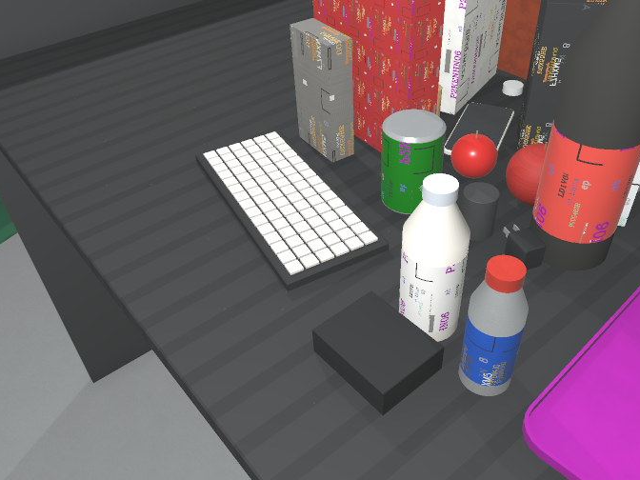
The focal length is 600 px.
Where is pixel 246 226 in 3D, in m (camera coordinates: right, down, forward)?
(-0.088, -0.017, 0.720)

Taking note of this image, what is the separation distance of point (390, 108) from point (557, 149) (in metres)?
0.259

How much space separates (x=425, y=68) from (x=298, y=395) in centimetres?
43.0

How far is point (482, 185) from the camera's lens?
68.5 cm

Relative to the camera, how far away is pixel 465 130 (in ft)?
2.847

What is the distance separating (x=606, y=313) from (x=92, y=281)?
4.274ft

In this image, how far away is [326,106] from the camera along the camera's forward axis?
0.788 metres

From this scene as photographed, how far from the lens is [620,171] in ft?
1.860

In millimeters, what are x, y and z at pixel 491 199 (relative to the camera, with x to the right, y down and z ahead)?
(192, -45, 663)

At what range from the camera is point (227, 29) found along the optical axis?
48.57 inches

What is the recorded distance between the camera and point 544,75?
74.3cm

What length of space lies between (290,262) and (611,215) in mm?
339

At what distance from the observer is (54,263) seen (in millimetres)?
1466

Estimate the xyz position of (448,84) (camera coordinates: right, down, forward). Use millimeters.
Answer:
(193, -234, 896)

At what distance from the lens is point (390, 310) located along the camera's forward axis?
57.7 centimetres

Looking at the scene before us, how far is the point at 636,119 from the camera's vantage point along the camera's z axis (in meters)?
0.530
